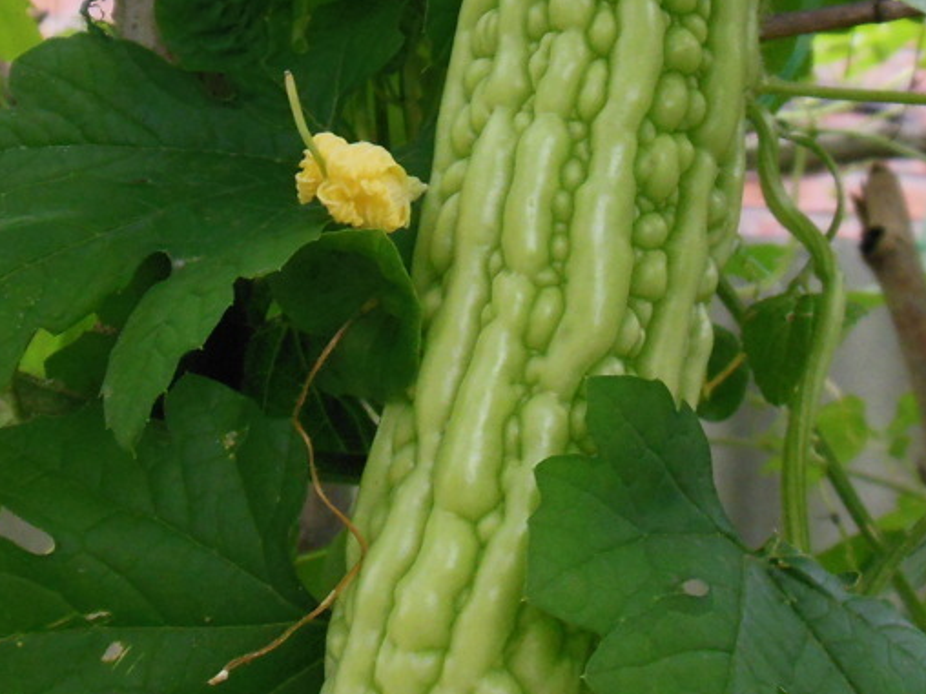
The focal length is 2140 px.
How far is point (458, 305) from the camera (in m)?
0.382
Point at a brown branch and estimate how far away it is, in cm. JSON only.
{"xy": [919, 330], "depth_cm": 70.3}
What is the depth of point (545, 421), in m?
0.371
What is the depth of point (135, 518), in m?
0.399
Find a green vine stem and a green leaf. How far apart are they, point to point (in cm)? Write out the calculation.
Green vine stem: pixel (821, 341), depth: about 43.5 cm
Green leaf: pixel (66, 235), depth: about 40.1 cm
Gap across the image: about 14.8 cm
Depth gap = 43.5 - 40.1 = 3.4 cm
Distance = sqrt(gap across the image^2 + depth gap^2) = sqrt(14.8^2 + 3.4^2) = 15.2 cm
